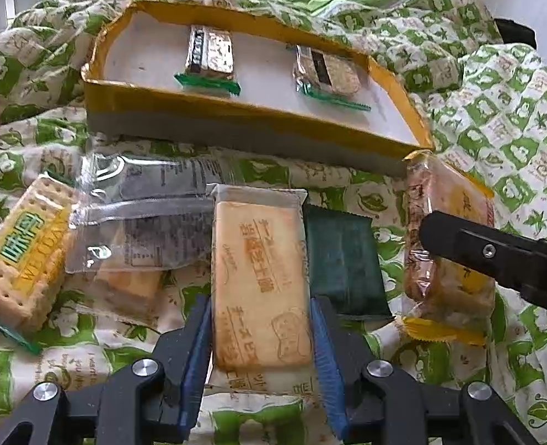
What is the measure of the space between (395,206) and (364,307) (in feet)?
0.348

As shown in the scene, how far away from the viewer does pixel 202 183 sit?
0.188m

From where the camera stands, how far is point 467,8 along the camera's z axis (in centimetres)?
43.2

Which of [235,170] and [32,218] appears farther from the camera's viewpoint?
[235,170]

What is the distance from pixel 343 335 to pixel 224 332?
3.8 cm

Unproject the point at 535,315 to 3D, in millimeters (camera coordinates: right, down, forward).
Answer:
(214, 76, 206)

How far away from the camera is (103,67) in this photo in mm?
224

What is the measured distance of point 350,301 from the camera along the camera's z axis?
202 millimetres

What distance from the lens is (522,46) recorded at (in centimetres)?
34.1

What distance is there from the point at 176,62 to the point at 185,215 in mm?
197

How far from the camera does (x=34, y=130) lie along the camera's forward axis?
0.202m

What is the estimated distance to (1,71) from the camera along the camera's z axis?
0.636 feet

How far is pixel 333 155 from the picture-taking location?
262mm

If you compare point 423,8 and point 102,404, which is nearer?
point 102,404

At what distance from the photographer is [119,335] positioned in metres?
0.150

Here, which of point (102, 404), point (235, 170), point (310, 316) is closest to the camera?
point (102, 404)

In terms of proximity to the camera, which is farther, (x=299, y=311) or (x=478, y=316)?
(x=478, y=316)

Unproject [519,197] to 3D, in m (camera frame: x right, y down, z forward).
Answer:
(0.242, -0.022, 0.267)

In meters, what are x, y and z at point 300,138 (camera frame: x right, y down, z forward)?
(0.020, -0.061, 0.242)

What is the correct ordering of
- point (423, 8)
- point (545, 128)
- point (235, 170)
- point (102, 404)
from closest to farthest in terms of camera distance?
point (102, 404)
point (235, 170)
point (545, 128)
point (423, 8)

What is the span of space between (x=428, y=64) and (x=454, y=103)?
2.71 inches

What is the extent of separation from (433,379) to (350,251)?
103 millimetres

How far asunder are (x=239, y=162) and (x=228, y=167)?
0.014 meters
